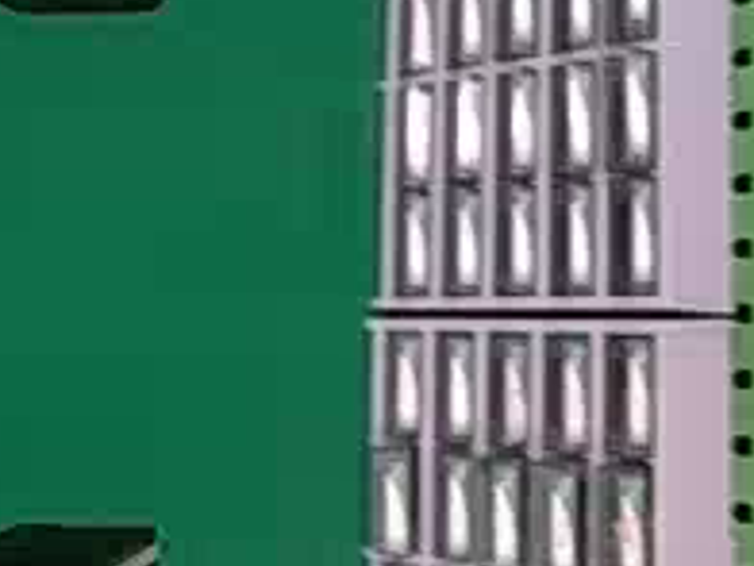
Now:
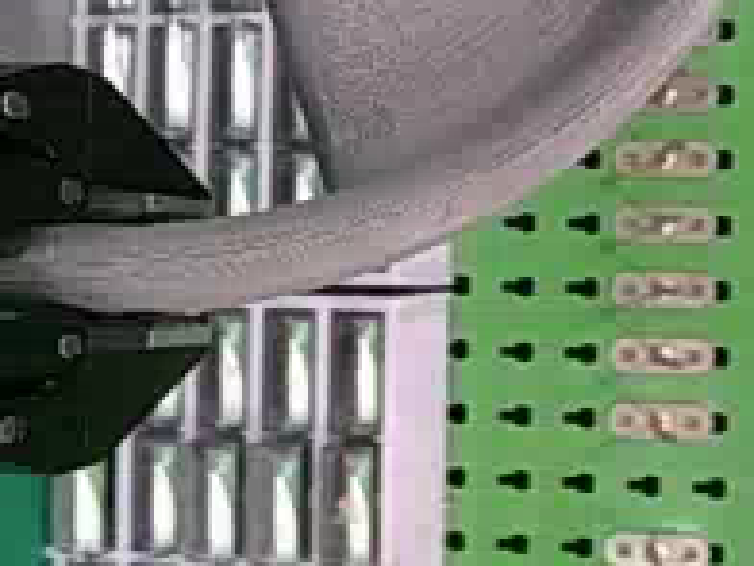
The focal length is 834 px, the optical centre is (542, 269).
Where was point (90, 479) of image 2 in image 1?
[397, 487]
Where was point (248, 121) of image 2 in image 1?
[528, 158]
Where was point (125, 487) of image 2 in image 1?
[427, 495]
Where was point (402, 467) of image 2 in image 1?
[678, 494]
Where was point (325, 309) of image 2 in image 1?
[599, 333]
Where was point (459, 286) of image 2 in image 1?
[741, 314]
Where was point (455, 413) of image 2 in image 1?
[739, 446]
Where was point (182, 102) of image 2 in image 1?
[473, 148]
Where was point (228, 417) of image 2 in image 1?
[513, 436]
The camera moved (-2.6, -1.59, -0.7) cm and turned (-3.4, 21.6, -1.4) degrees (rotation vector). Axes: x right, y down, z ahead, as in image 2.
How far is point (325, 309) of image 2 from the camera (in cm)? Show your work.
Match in image 1: (599, 333)
Lens distortion: small
Corrected for the turn = (599, 333) rotated by (3.4, -21.6, 1.4) degrees = (275, 282)
Shift in x = 275 - 325 = -50 px
Pixels from centre = 275 - 542 = -267 px
Depth = (focal length * move right - pixels from centre * move ahead) / shift = (834 * (-2.6) - (-267) * (-0.7)) / (-50) = (-2168.4 - 186.9) / (-50) = -2355.3 / (-50) = 47.1 cm
